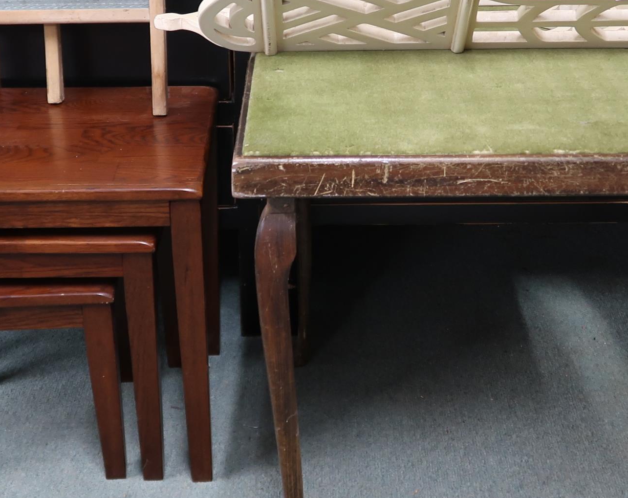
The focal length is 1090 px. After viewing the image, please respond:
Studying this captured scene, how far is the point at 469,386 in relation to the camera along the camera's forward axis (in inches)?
92.1

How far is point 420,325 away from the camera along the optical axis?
2569mm

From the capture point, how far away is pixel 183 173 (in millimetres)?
1889

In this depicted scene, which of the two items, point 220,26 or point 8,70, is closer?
point 220,26

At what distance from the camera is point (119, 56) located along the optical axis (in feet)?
7.71

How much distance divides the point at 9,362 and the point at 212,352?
446 millimetres

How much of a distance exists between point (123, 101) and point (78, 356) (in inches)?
24.6

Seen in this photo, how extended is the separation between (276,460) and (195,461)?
0.53 feet

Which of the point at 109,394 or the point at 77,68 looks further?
the point at 77,68

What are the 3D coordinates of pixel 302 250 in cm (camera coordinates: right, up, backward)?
(-2, 0, -240)

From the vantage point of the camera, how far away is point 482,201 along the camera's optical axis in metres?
2.55

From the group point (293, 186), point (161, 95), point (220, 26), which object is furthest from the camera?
point (161, 95)

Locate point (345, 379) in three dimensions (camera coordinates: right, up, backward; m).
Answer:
(0.07, -0.28, -2.38)

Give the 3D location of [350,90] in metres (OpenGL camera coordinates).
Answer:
(0.06, 0.24, -1.62)

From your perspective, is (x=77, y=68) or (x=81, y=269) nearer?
(x=81, y=269)

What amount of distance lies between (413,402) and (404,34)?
2.84ft

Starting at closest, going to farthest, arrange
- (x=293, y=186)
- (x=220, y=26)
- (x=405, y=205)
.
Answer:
(x=293, y=186) → (x=220, y=26) → (x=405, y=205)

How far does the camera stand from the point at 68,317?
195 centimetres

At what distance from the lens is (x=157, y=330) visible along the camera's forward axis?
7.28ft

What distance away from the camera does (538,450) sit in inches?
84.6

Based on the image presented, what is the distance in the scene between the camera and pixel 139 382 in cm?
202

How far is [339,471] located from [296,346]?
1.35 ft

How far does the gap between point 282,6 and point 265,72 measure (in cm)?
11
